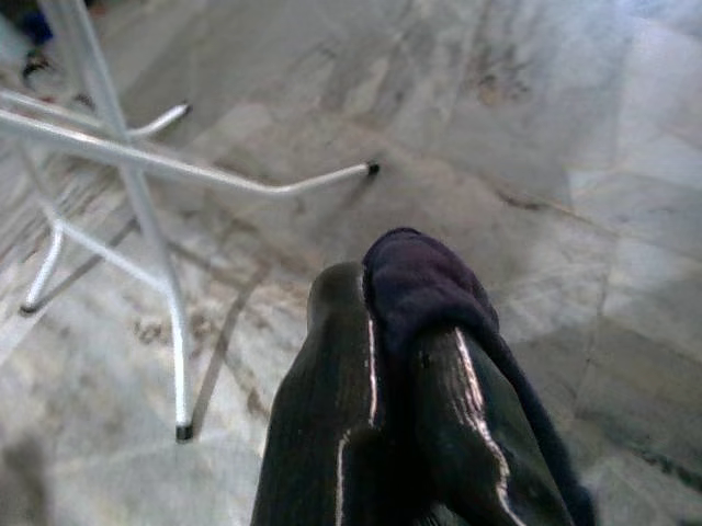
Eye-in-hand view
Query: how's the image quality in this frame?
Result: It's a bit soft and grainy, with bright glare toward the top right.
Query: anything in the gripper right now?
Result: dark purple-navy fabric
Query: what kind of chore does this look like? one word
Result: Laundry
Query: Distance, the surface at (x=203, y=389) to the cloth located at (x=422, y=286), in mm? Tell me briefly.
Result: Estimated: 788 millimeters.
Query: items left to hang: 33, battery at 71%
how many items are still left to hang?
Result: There are 33 items left to hang.
